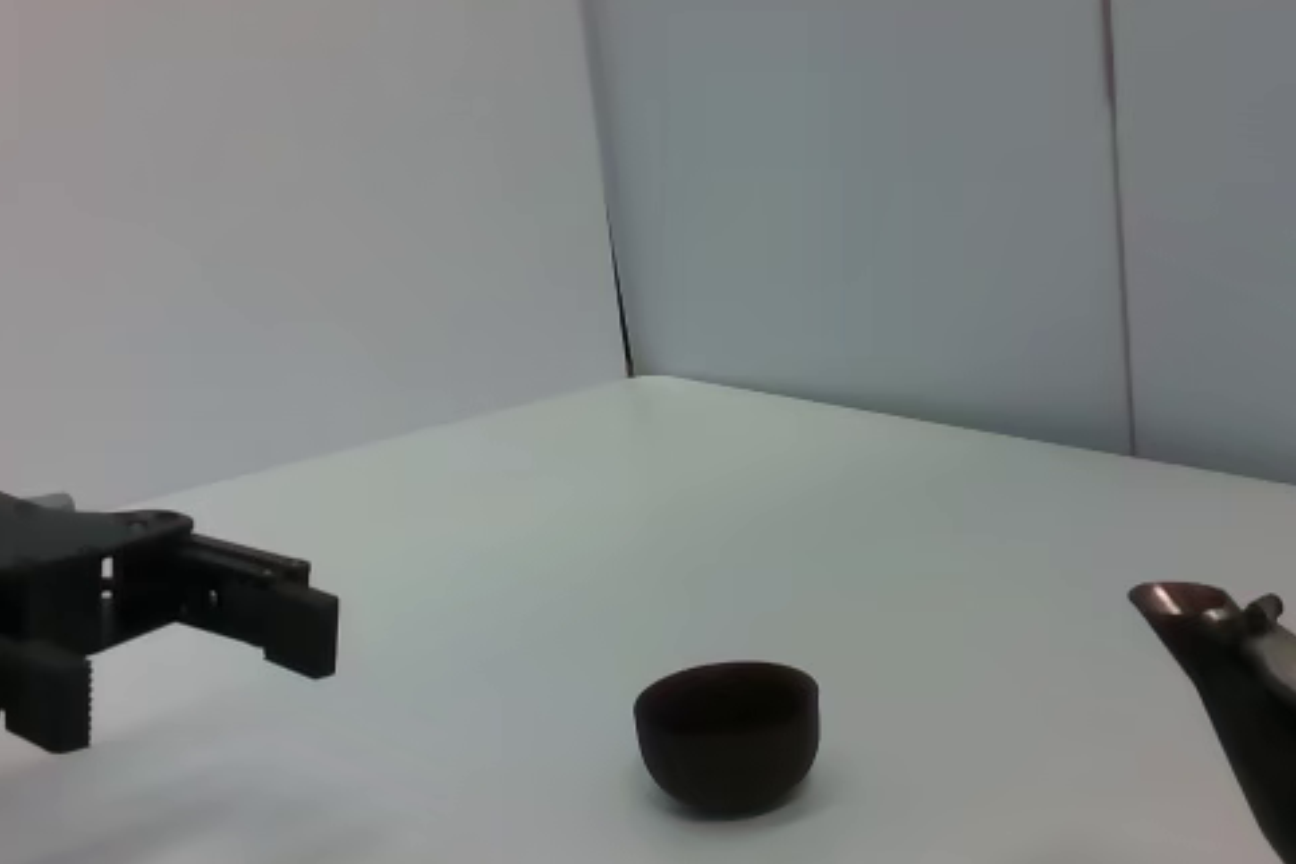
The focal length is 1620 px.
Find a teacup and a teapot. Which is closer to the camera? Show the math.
Teacup: pixel (728, 733), depth ≈ 46.4 cm
Teapot: pixel (1273, 693), depth ≈ 28.1 cm
Depths: 28.1 < 46.4
Closer to the camera: teapot
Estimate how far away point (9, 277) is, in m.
0.822
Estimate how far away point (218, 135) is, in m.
0.867
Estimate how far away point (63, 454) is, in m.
0.850
